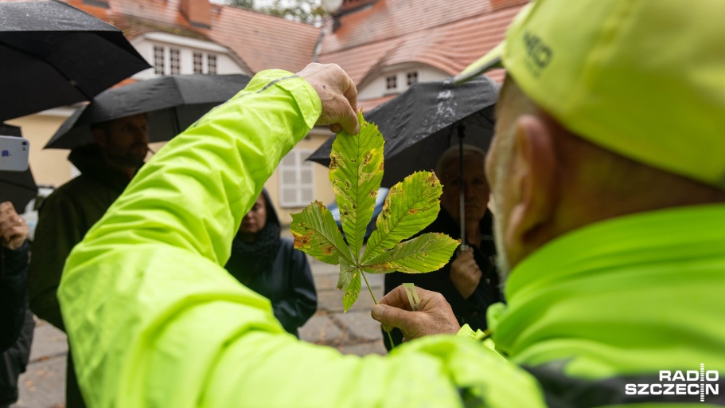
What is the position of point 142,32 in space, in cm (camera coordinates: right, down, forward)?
(-429, -333, 1023)

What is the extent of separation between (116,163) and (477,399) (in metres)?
2.75

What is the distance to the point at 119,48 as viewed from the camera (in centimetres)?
271

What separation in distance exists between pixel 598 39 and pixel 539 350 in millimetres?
310

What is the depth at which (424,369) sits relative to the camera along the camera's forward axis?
19.7 inches

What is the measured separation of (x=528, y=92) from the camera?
58 centimetres

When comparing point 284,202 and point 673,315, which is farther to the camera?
point 284,202

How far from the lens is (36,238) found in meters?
2.37

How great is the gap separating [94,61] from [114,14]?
818cm

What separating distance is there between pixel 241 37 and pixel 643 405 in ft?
38.6

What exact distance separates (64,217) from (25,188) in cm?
125

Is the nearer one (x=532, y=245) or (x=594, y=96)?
(x=594, y=96)

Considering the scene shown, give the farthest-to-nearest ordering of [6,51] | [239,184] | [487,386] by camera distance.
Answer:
1. [6,51]
2. [239,184]
3. [487,386]

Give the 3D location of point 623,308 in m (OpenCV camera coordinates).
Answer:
(0.24, 0.10, 0.50)

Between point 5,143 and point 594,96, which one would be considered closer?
point 594,96

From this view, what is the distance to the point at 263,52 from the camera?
9.78 metres

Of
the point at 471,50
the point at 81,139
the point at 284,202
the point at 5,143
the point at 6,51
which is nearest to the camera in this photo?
the point at 5,143

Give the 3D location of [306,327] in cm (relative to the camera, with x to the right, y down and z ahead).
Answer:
(-61, 136, 578)

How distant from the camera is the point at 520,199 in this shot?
604mm

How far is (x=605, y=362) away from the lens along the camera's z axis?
491mm

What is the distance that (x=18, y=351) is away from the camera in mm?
2692

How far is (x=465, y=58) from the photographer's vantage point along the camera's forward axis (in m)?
5.90

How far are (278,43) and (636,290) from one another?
8825 mm
